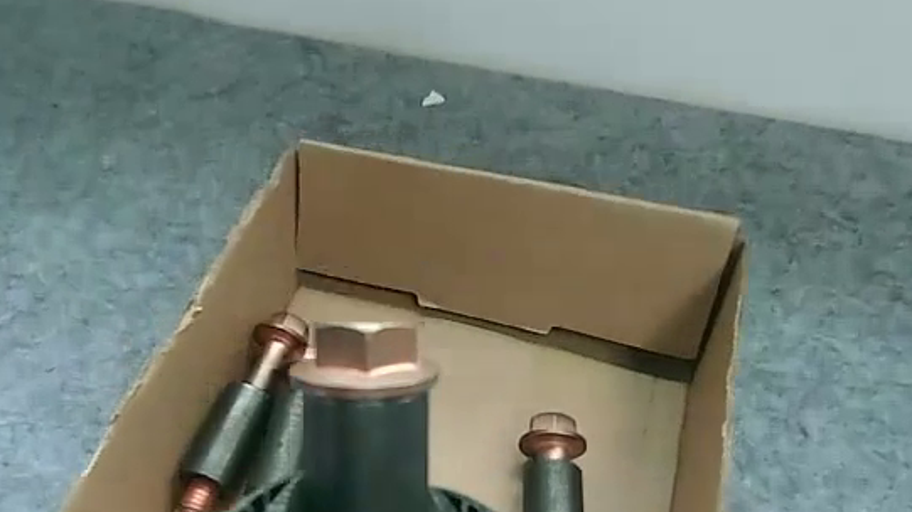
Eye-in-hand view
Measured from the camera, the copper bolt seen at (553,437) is twenty-three centimetres away.
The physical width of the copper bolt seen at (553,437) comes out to two centimetres.
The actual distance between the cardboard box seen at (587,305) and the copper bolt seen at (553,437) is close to five centimetres.
